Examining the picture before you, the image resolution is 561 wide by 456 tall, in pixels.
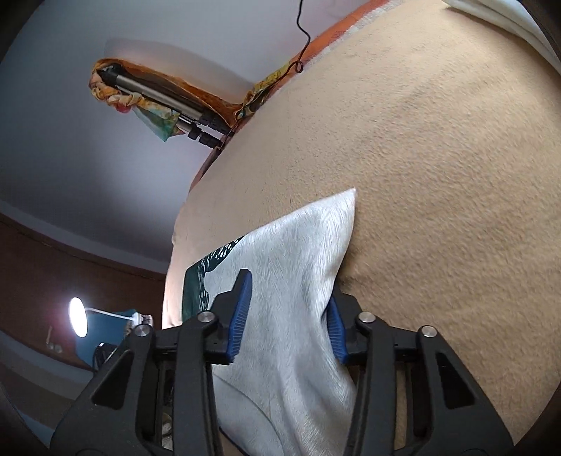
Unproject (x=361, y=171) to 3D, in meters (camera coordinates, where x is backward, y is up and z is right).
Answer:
(-0.117, 0.029, 0.048)

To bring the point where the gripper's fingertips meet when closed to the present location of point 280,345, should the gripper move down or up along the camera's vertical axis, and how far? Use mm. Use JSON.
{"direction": "down", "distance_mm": 35}

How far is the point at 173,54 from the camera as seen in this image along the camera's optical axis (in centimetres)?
26.7

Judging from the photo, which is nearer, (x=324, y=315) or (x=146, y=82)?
(x=324, y=315)

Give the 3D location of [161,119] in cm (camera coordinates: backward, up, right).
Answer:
(-32.0, 18.4, -21.5)

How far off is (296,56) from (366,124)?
25.5cm

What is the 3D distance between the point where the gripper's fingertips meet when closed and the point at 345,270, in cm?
4.0

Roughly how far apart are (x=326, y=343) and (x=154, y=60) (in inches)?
18.01

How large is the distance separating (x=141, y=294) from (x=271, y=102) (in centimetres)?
164.0

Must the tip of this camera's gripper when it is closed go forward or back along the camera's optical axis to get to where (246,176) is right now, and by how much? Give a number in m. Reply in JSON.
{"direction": "forward", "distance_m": 0.117}

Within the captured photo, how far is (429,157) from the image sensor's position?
0.278 ft

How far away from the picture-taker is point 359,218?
112 mm

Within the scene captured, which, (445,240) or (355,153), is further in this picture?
(355,153)

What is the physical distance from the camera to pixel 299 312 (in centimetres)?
10.3

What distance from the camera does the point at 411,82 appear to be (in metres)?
0.095

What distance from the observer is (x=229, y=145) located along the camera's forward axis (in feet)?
1.131

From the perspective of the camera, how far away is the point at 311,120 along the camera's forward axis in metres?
0.172

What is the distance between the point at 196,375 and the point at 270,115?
270 mm

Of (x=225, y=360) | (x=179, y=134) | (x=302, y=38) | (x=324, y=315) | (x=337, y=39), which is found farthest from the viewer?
(x=179, y=134)

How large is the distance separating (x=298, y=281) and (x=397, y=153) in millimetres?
87

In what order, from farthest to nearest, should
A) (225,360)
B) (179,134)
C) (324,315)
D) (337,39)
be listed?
(179,134) > (337,39) > (324,315) > (225,360)

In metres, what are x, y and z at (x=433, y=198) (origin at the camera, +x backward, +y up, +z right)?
(-0.081, 0.010, 0.071)

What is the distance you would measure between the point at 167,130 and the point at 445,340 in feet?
1.484

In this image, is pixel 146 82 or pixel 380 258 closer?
pixel 380 258

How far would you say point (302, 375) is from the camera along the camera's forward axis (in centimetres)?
9.2

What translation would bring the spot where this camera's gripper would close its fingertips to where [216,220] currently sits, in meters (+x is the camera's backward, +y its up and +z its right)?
(-0.155, 0.037, -0.085)

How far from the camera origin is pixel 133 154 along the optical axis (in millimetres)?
554
